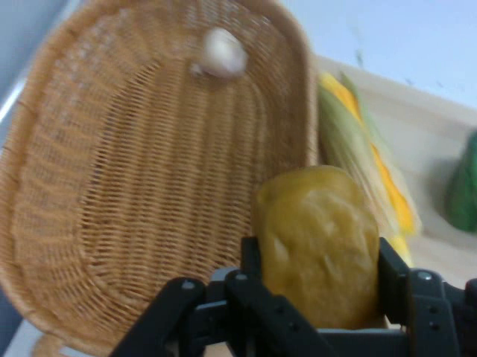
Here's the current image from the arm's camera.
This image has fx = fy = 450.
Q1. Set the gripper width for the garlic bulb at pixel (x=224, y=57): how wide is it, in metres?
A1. ~0.047m

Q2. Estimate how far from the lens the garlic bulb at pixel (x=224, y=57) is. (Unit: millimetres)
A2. ~444mm

